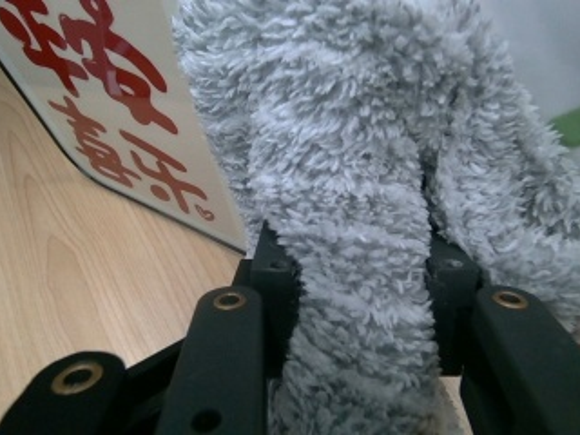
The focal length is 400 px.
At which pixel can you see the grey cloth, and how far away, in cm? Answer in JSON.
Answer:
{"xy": [357, 182], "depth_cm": 7.5}

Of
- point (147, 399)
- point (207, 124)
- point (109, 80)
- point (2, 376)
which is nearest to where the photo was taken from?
point (147, 399)

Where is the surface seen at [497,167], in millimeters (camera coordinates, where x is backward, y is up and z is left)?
(-77, 10, -42)

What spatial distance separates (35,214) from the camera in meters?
0.271

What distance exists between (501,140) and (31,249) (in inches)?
11.02

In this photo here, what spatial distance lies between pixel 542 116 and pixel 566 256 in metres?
0.030

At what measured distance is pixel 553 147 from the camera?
0.073m

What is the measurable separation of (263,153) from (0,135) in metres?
0.319

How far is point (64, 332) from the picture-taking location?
23.1 centimetres

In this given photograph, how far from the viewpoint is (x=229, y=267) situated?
217 millimetres

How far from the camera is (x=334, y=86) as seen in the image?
74 millimetres

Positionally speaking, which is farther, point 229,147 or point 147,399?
point 229,147

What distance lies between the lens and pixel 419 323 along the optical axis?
0.073 metres

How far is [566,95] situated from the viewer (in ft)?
0.269

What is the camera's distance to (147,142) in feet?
0.597

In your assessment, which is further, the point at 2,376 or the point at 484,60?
the point at 2,376

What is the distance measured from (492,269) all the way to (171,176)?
154 millimetres

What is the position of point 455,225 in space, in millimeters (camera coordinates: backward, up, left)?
(-81, -2, -35)
